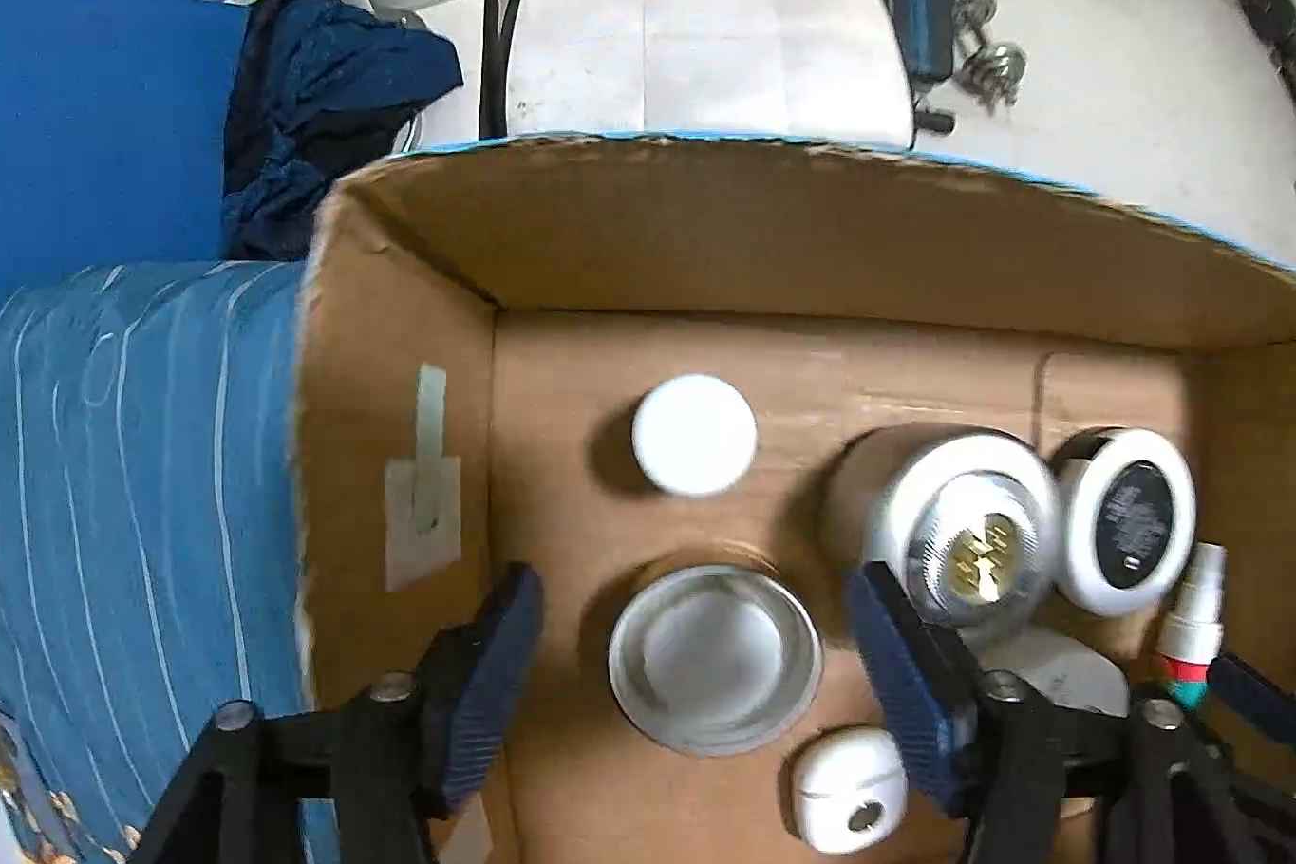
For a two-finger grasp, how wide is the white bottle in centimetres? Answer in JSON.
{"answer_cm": 3.1}
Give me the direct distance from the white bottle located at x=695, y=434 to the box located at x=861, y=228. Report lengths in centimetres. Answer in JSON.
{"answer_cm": 6.3}
